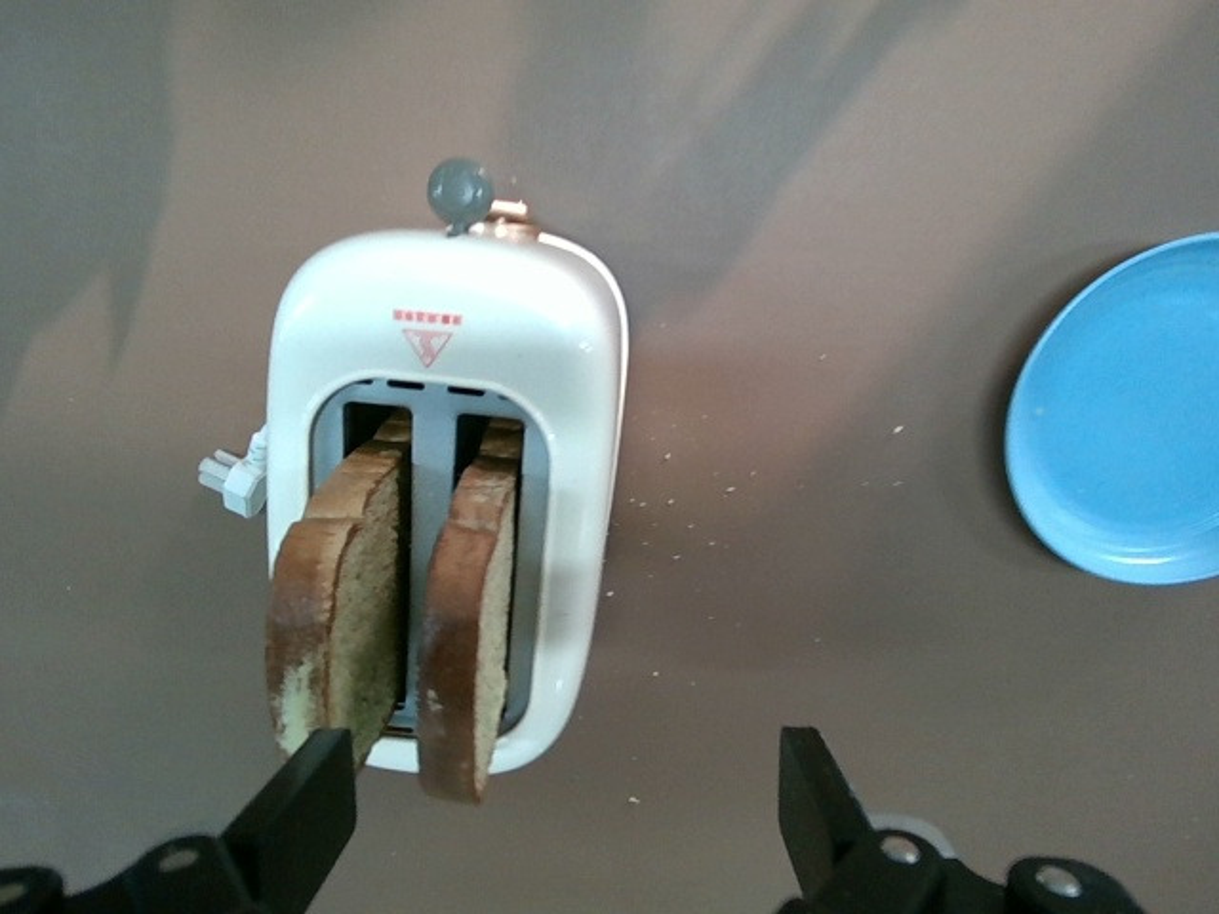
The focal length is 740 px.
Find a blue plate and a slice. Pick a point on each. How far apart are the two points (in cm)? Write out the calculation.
Blue plate: at (1115, 400), depth ~ 42.1 cm
Slice: at (467, 604), depth ~ 21.9 cm
Gap in the image plane ~ 34.0 cm
Depth gap = 42.1 - 21.9 = 20.2 cm
Straight-line distance = sqrt(gap in the image plane**2 + depth gap**2) = sqrt(34.0**2 + 20.2**2) = 39.5 cm
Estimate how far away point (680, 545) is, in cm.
45.4
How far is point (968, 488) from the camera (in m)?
0.441
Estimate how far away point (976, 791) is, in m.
0.504
